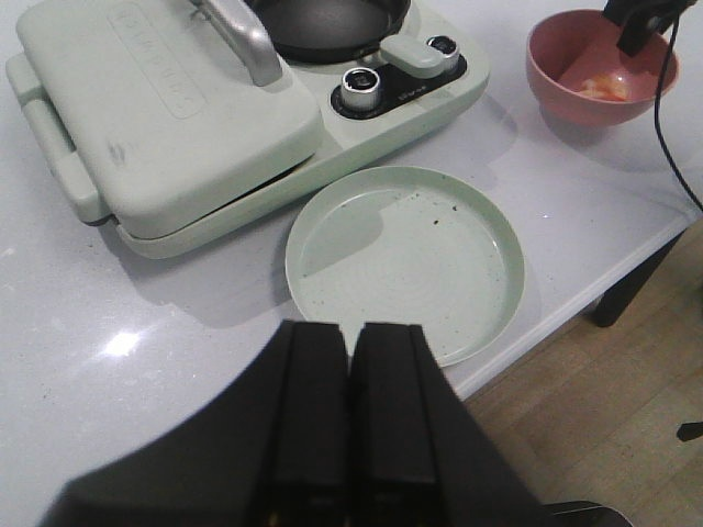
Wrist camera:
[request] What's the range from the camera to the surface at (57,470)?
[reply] approx. 348 millimetres
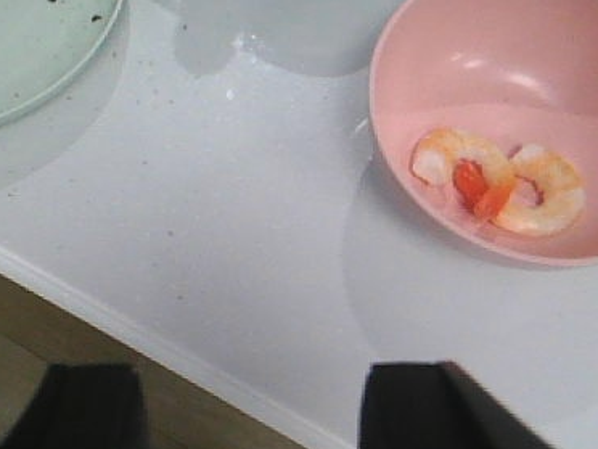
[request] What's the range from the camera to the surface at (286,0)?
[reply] approx. 392 millimetres
